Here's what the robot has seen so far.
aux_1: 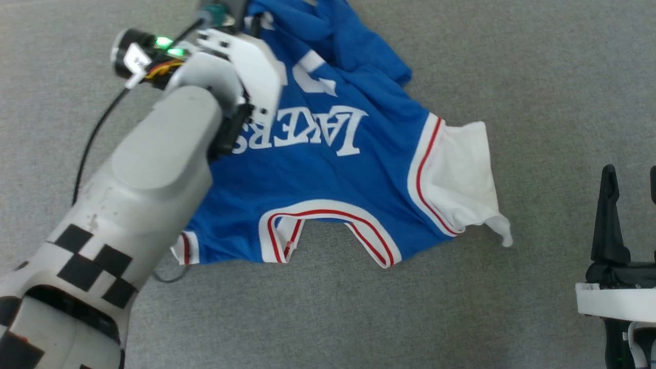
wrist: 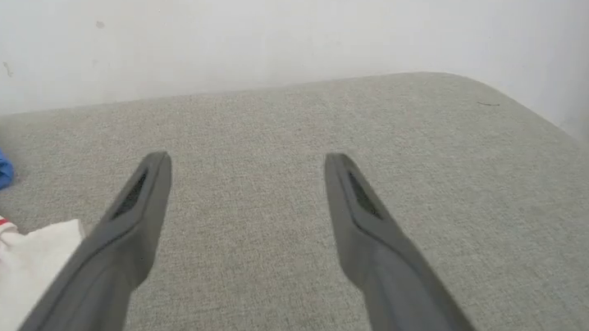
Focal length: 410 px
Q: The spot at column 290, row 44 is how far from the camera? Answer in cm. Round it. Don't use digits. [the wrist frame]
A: Fifty-four centimetres
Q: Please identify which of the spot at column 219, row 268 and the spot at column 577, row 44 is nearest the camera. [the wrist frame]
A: The spot at column 219, row 268
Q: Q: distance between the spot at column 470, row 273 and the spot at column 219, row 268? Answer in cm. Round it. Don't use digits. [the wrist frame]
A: Thirteen centimetres
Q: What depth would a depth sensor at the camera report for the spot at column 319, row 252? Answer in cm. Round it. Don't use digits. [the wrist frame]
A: Twenty-three centimetres
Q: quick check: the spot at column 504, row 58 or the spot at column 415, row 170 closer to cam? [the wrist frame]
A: The spot at column 415, row 170
